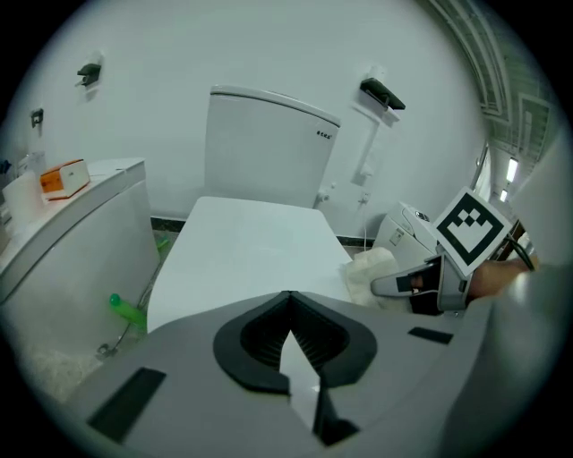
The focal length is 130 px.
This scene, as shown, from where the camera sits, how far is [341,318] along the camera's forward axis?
0.064m

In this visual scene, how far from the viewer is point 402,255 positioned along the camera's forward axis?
667mm

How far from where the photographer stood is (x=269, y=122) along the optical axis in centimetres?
28.1

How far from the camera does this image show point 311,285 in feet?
0.702

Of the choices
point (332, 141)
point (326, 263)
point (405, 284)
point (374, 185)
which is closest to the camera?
point (405, 284)

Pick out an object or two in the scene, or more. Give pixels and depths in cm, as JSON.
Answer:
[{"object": "upright white tank", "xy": [265, 144], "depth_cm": 31.2}]

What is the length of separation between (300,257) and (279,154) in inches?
10.58

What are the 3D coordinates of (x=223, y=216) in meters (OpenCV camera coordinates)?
(-0.141, -0.025, 0.282)

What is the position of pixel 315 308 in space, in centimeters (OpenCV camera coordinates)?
(1.8, 5.1, 7.7)

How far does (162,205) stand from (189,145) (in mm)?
409

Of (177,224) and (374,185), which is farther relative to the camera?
(374,185)

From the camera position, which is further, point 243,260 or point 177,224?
point 177,224

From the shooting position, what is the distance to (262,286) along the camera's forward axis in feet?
0.625

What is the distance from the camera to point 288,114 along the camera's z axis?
0.915 ft

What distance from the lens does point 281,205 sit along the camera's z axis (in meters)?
0.378

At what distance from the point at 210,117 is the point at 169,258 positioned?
12.76 inches

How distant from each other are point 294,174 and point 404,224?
0.774 m

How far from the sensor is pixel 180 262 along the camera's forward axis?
0.175 metres
